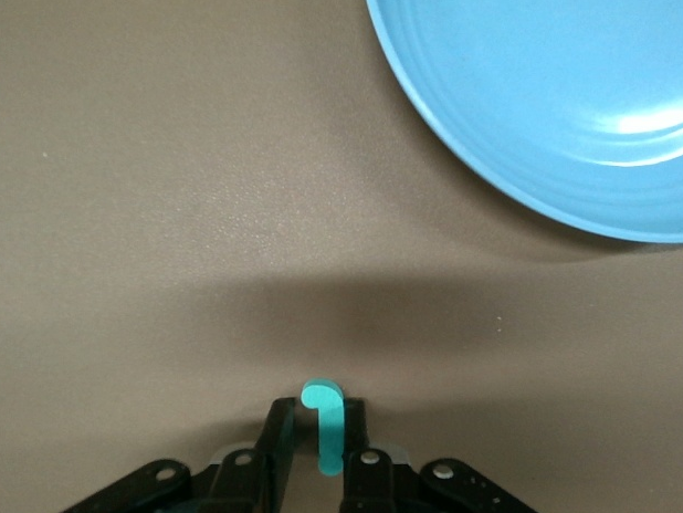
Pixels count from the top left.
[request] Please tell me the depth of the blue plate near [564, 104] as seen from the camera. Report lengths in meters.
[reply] about 0.157 m
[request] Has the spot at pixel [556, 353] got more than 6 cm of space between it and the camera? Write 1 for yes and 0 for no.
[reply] 1
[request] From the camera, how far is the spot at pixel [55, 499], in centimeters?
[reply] about 15.5 cm
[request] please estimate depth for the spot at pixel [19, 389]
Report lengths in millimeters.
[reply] about 155 mm
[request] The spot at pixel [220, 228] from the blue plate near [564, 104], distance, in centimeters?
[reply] about 13.4 cm
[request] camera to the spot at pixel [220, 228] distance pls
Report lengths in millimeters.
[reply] about 157 mm
